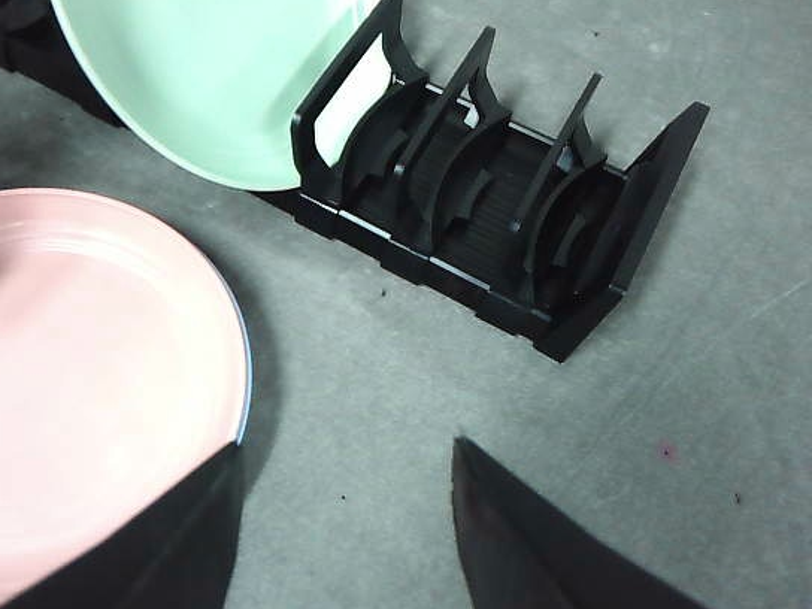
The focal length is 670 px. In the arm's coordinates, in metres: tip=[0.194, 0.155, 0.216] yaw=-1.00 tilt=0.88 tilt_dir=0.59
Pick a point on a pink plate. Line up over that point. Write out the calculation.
Pink plate: pixel (54, 358)
Spot straight below the gripper: (354, 587)
Error right in the picture ≈ -0.145 m
Error up in the picture ≈ 0.099 m
Picture right, in the arm's axes = (cos(yaw), sin(yaw)) = (cos(-1.00), sin(-1.00)) = (0.540, -0.841)
Picture up, in the arm's axes = (-sin(yaw), cos(yaw)) = (0.841, 0.540)
Move = error right × picture right + error up × picture up = -0.145 × (0.540, -0.841) + 0.099 × (0.841, 0.540) = (0.005, 0.175) m
Target = tip + move = (0.194, 0.155) + (0.005, 0.175) = (0.199, 0.330) m
Length of the move = √(0.005² + 0.175²) = 0.175 m
Lined up to begin with (within 0.02 m)? 0.175 ≥ 0.02, so no
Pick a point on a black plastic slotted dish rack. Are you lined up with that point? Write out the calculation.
Black plastic slotted dish rack: pixel (405, 190)
Spot straight below the gripper: (354, 587)
Error right in the picture ≈ 0.024 m
Error up in the picture ≈ 0.167 m
Picture right, in the arm's axes = (cos(yaw), sin(yaw)) = (cos(-1.00), sin(-1.00)) = (0.540, -0.841)
Picture up, in the arm's axes = (-sin(yaw), cos(yaw)) = (0.841, 0.540)
Move = error right × picture right + error up × picture up = 0.024 × (0.540, -0.841) + 0.167 × (0.841, 0.540) = (0.153, 0.070) m
Target = tip + move = (0.194, 0.155) + (0.153, 0.070) = (0.347, 0.225) m
Length of the move = √(0.153² + 0.070²) = 0.168 m
Lined up (within 0.02 m)? 0.168 ≥ 0.02, so no
